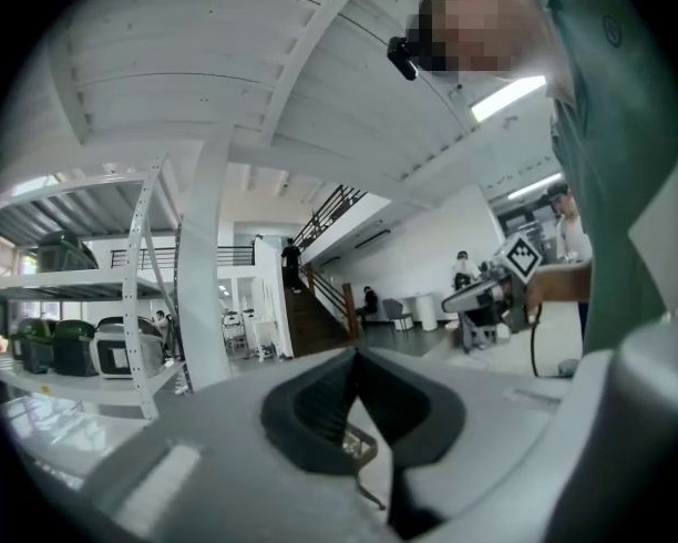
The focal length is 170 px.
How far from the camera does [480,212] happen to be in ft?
7.753

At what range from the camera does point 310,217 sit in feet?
26.245

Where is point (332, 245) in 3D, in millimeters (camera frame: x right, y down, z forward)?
(-156, -660, 4178)

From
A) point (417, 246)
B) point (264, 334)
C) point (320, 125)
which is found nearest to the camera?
point (320, 125)

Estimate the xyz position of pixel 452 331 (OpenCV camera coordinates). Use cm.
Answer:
(200.1, 109.0, 250.8)

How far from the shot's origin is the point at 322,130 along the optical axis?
1.377 metres

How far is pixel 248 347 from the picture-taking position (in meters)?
4.074

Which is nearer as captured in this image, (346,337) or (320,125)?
(320,125)

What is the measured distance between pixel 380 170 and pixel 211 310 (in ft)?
8.067

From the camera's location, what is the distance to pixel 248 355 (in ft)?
10.950

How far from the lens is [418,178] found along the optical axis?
2.144m

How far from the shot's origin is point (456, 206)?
2705 millimetres

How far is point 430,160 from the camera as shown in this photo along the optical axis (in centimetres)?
189.9

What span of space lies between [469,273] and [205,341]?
3182mm

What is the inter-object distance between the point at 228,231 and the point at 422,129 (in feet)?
23.813

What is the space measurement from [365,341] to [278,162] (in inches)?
128.55

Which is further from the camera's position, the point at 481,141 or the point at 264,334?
the point at 264,334

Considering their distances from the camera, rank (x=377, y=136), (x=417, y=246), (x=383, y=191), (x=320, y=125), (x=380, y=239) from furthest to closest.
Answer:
1. (x=380, y=239)
2. (x=417, y=246)
3. (x=383, y=191)
4. (x=377, y=136)
5. (x=320, y=125)

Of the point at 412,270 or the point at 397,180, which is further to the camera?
the point at 412,270

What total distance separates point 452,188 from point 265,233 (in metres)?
7.784

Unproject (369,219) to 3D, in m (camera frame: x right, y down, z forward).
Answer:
(0.598, -1.022, 3.170)

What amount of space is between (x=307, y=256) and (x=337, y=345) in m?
3.015

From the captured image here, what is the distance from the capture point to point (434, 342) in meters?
2.295
